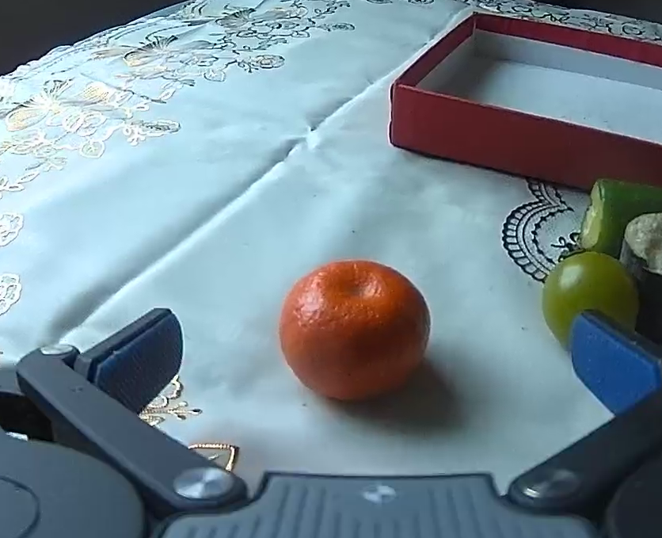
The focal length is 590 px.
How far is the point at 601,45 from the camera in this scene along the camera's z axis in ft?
1.25

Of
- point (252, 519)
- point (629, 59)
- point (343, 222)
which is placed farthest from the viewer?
point (629, 59)

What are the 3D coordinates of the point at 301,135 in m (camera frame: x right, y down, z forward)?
(-0.017, -0.072, 0.317)

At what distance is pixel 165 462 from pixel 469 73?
376 mm

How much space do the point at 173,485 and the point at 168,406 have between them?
0.11 m

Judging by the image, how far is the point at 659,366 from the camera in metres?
0.10

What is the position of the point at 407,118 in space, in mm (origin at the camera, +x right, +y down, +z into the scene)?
(38, -75, 286)

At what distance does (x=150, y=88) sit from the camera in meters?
0.38

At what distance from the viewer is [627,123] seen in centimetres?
33.0

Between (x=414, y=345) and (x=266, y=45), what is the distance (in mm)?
353

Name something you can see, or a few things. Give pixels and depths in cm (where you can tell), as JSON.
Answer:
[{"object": "green round fruit", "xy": [589, 295]}, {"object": "green chunk", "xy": [621, 214], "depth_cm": 21.2}, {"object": "tablecloth", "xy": [94, 176], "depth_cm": 28.2}, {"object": "tangerine", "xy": [353, 328], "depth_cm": 16.4}]

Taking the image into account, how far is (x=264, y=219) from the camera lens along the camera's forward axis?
254mm

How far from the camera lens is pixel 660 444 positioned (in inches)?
2.77

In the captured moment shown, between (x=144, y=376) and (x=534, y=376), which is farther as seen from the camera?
(x=534, y=376)

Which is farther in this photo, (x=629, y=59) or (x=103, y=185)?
(x=629, y=59)

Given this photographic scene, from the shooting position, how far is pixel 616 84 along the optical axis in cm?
37.7

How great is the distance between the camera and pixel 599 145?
0.25 m

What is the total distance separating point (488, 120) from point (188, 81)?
0.22 metres
